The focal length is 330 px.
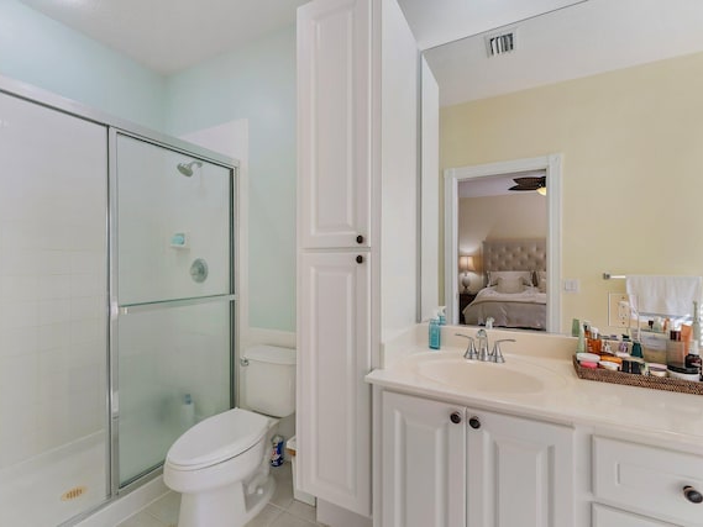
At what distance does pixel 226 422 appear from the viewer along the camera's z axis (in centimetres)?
168

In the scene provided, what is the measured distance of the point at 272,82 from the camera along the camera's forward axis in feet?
6.62

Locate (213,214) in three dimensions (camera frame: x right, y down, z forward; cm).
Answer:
(-89, -32, 213)

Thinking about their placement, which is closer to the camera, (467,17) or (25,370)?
(467,17)

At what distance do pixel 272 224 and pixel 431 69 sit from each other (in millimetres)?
1202

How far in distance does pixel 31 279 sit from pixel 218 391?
4.03 ft

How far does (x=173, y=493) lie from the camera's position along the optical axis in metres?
1.75

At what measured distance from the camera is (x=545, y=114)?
1302 mm

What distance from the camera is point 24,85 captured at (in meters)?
1.36

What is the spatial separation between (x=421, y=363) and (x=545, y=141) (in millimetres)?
1024

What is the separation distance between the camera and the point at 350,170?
1.23m

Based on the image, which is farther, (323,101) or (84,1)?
(84,1)

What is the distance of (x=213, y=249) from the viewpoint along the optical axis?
6.96ft

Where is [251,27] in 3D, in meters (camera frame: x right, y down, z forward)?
(-0.60, -1.41, 1.97)

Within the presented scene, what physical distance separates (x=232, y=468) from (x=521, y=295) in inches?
56.4

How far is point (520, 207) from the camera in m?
1.34

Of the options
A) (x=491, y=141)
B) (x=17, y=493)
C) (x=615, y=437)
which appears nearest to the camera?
(x=615, y=437)

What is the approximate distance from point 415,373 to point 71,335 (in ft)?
6.82

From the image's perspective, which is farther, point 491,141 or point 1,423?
point 1,423

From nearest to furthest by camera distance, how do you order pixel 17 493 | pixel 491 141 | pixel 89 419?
pixel 491 141 < pixel 17 493 < pixel 89 419

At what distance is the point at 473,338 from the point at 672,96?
3.65ft

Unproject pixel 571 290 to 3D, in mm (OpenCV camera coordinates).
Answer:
(875, 108, 1280)

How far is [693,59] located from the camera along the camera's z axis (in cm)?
108
